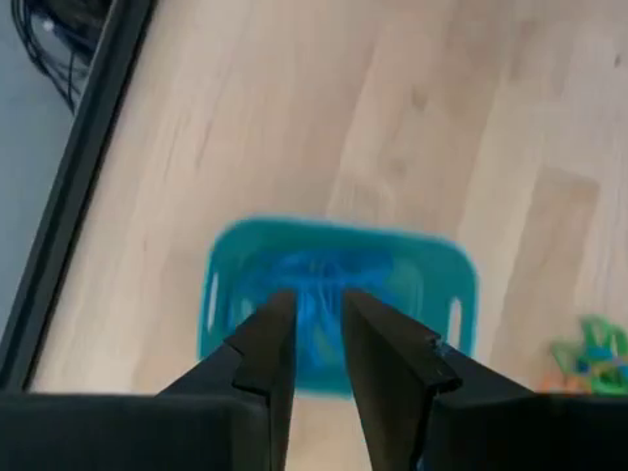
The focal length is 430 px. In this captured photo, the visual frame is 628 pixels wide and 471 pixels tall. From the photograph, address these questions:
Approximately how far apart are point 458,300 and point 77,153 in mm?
262

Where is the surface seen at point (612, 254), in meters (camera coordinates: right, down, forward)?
(0.216, 0.014, 0.323)

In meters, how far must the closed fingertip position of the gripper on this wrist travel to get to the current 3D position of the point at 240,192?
0.200

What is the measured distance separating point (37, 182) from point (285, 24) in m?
0.992

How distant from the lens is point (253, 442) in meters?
0.044

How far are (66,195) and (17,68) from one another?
1.062 meters

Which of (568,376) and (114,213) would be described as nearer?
(114,213)

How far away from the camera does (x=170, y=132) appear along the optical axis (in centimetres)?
29.3

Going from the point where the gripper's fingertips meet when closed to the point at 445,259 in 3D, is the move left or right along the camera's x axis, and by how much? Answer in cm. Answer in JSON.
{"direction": "right", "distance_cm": 7.9}

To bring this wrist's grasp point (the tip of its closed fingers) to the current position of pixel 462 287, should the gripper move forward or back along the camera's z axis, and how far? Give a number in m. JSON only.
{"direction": "forward", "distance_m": 0.151}

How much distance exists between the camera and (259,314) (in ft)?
0.274

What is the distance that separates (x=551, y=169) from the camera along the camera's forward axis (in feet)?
1.055

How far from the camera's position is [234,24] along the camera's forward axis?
0.990ft

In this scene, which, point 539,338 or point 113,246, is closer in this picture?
point 113,246

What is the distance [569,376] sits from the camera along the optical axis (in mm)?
311

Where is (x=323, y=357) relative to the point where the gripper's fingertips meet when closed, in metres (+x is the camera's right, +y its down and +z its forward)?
(0.005, 0.061, 0.171)

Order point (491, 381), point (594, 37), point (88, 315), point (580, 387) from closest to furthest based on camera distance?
point (491, 381), point (88, 315), point (580, 387), point (594, 37)

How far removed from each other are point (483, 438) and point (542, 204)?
0.312m

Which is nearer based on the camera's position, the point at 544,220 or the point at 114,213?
the point at 114,213

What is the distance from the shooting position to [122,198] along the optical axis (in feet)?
0.942

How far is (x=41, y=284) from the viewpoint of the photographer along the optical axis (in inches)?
10.20

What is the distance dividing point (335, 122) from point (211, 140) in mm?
90

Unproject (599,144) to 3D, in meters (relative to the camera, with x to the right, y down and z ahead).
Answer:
(0.209, -0.067, 0.326)

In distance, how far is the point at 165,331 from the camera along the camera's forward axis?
28.6 centimetres

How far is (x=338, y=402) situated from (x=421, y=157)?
0.183 meters

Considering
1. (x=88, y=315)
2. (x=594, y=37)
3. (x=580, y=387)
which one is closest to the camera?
(x=88, y=315)

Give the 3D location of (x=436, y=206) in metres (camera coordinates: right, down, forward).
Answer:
(0.087, -0.021, 0.311)
